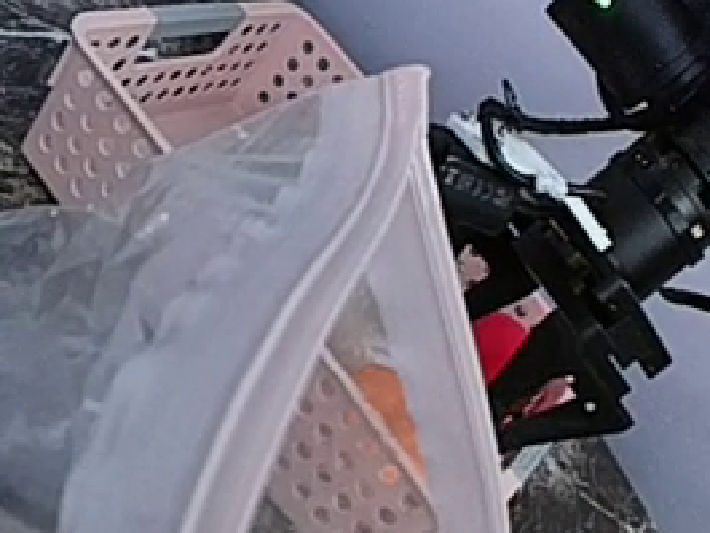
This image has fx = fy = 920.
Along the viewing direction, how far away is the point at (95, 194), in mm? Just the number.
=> 428
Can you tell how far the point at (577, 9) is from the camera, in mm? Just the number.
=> 378
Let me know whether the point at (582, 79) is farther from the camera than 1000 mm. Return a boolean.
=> false
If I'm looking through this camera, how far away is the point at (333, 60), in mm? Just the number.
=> 567
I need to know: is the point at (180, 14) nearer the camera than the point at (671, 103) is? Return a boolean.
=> false
